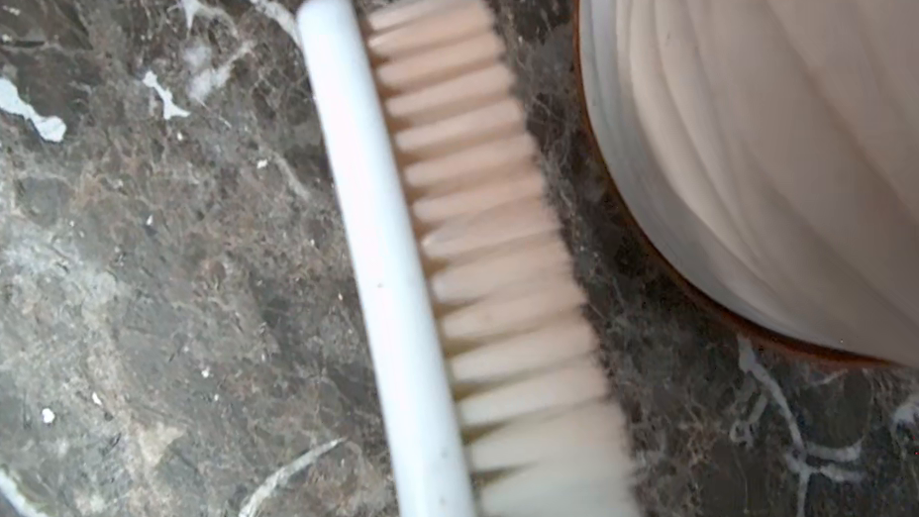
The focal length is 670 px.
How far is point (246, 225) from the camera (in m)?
0.231
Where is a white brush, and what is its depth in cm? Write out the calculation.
Location: (399, 292)
Edge pixels: (371, 355), (585, 319)
Apparent size = √((585 − 371)² + (355 − 319)²) = 217 px
True size ≈ 2.9 cm
Depth = focal length × true size ÷ apparent size = 670 × 2.9 ÷ 217 = 9.0 cm
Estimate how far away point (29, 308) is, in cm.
22.4
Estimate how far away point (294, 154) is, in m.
0.233
